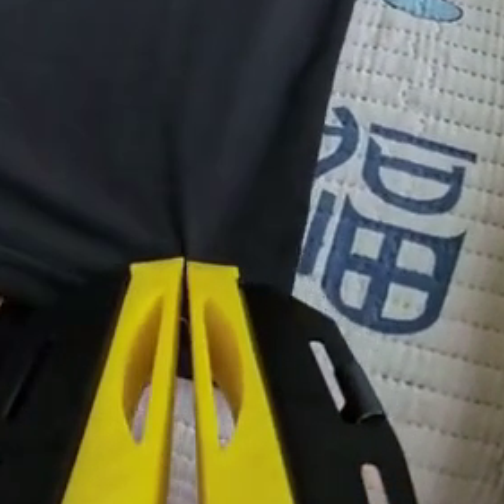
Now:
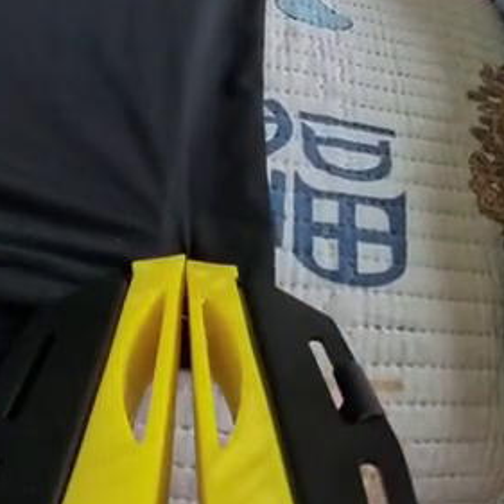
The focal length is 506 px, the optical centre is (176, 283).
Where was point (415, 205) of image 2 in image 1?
[473, 247]
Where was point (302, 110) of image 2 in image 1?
[374, 122]
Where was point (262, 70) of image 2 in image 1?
[335, 73]
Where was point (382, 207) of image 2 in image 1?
[433, 246]
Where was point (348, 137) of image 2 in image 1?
[418, 159]
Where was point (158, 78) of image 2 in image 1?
[217, 86]
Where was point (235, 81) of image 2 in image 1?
[300, 86]
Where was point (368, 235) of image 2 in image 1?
[406, 277]
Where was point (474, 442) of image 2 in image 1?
out of view
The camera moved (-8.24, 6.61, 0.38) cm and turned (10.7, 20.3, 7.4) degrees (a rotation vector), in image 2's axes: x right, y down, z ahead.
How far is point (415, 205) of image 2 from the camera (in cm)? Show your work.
In image 1: (473, 247)
Lens distortion: too large to triangulate
Depth ≈ 29.4 cm
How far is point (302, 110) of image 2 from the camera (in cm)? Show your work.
In image 1: (374, 122)
Lens distortion: too large to triangulate
Depth ≈ 31.8 cm
